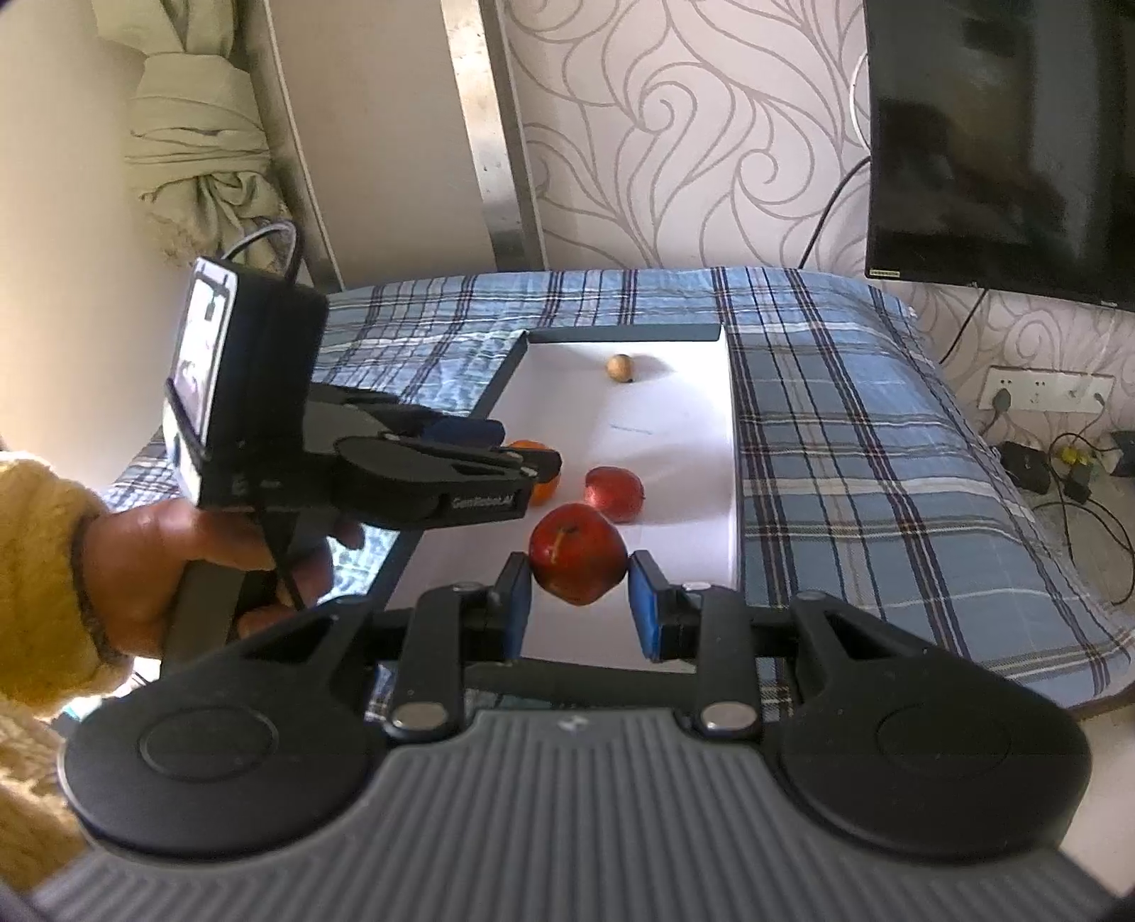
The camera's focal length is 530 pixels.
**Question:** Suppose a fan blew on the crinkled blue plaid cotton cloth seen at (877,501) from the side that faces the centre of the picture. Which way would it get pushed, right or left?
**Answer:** right

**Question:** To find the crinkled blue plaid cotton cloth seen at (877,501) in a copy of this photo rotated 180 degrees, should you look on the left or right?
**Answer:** left

